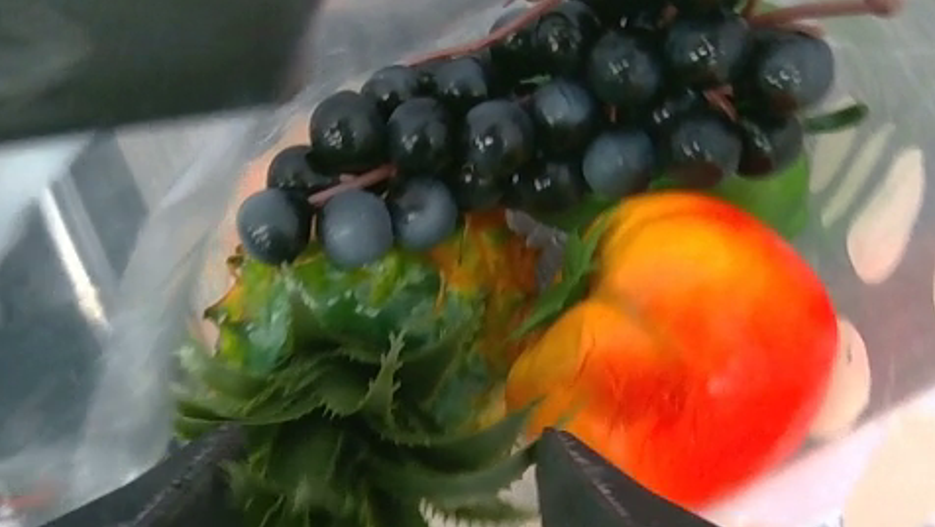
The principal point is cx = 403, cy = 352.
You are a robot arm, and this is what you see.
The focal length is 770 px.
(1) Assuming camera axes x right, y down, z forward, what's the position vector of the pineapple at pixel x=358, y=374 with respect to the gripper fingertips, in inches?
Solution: (-0.3, -0.5, 1.0)
